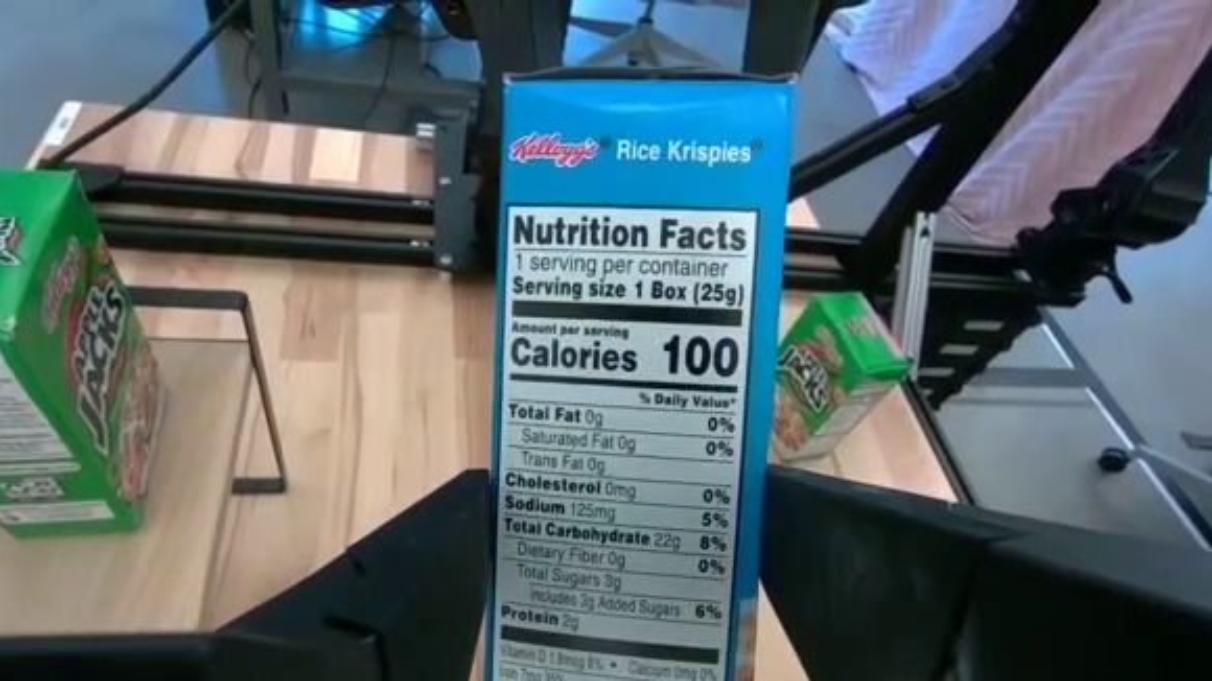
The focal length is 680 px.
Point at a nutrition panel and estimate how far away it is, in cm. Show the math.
Location: (510, 629)
Endpoints: (499, 475), (739, 486)
Span in the image = sqrt((739 - 499)**2 + (486 - 475)**2) = 240 px
Real span ~ 3.6 cm
Depth = focal length * real span / span in the image = 680 * 3.6 / 240 = 10.2 cm
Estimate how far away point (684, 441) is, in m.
0.099
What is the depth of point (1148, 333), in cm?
225.7
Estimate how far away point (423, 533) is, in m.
0.079
